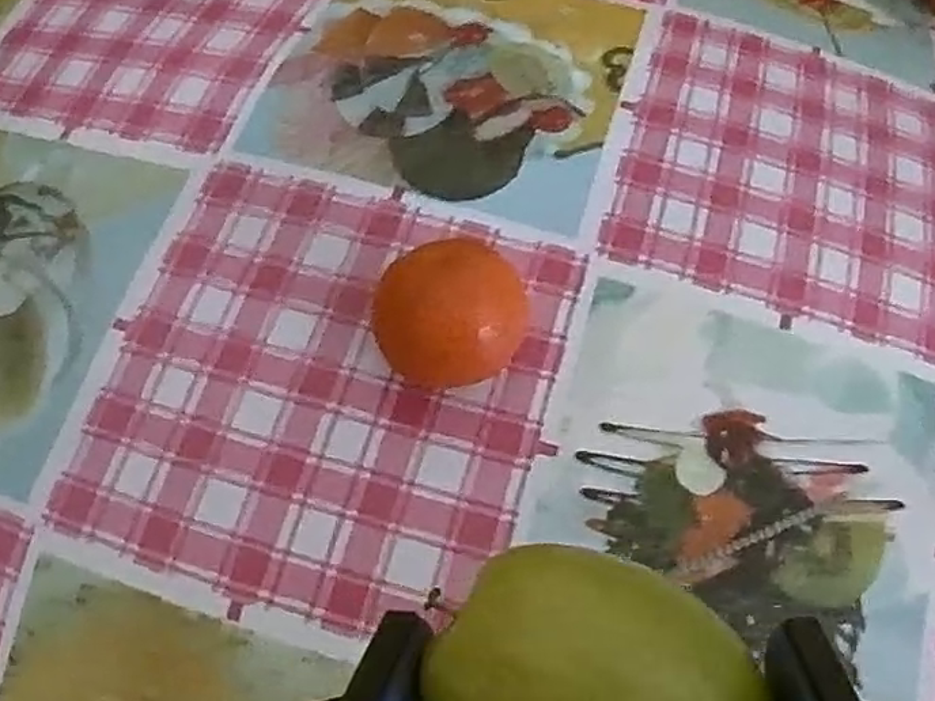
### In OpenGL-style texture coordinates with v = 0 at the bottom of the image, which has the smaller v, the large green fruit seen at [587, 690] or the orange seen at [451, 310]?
the large green fruit

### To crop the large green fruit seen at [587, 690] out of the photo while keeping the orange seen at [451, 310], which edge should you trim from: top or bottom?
bottom

